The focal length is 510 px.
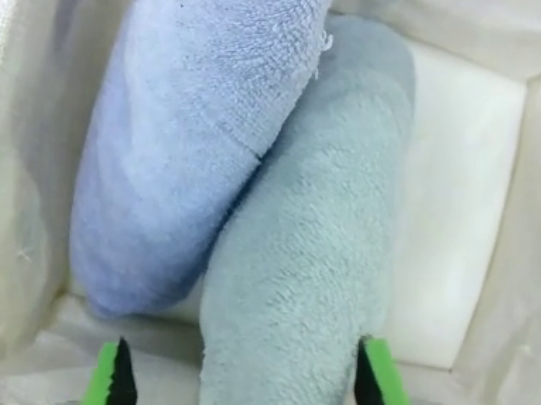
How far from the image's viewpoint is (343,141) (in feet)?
0.583

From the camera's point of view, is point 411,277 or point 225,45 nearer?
point 225,45

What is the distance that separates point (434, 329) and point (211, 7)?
0.820 ft

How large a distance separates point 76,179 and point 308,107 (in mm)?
119

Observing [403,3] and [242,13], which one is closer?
[242,13]

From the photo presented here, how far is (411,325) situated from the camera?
0.309m

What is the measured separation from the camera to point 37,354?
19.3 centimetres

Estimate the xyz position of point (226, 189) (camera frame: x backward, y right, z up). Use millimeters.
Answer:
(-192, -16, 5)

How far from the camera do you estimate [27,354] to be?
190 mm

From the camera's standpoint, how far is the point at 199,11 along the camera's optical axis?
14.4 centimetres

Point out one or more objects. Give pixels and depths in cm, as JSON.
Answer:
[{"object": "grey-teal towel", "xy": [304, 323], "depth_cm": 13.7}, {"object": "light blue towel", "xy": [192, 112], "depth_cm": 16.8}]

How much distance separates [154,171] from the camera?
189 mm

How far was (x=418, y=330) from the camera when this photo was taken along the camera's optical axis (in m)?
0.310

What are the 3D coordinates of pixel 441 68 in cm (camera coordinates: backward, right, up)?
(-29.5, 10.5, 8.2)

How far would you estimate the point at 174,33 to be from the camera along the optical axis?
0.494 feet

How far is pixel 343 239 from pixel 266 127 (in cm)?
4.8

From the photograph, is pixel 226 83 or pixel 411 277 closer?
pixel 226 83

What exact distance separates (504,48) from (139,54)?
20.4 cm
